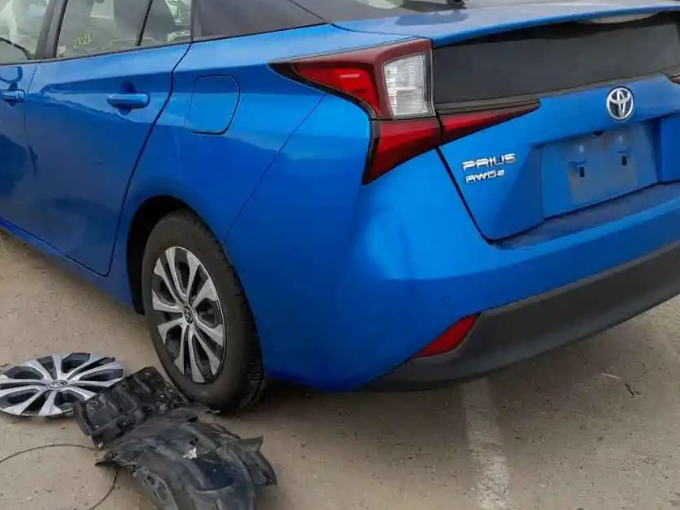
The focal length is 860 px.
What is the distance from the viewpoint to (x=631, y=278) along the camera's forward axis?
2.64 meters

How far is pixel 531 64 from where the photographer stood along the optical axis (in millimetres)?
2424

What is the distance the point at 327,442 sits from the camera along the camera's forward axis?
2.98m

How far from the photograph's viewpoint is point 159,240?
300 cm

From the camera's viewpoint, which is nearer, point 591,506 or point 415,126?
point 415,126

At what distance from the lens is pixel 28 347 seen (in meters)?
3.64

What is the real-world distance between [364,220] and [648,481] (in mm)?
1305

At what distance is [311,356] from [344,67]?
85 centimetres

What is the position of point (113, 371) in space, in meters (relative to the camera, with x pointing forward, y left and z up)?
(3.36, 0.90, -0.46)

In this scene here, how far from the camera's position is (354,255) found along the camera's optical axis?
230cm

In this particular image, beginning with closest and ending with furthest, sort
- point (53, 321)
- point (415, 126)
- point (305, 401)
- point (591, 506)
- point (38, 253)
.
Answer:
point (415, 126) → point (591, 506) → point (305, 401) → point (53, 321) → point (38, 253)

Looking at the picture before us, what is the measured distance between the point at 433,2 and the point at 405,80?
0.52m

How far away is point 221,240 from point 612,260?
1.17 meters

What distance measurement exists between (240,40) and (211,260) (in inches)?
27.7

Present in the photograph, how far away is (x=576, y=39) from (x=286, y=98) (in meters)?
0.87

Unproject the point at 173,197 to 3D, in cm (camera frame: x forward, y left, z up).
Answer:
(283, 56, 19)

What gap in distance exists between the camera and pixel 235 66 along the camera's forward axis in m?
2.57

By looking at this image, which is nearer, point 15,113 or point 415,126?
point 415,126

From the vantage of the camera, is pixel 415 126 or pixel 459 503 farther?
pixel 459 503

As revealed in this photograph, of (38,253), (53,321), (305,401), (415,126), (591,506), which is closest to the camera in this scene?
(415,126)

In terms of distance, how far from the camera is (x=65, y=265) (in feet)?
12.4

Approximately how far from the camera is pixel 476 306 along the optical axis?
2.31 m

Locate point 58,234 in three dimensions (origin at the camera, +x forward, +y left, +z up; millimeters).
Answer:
(3688, 1233, 88)
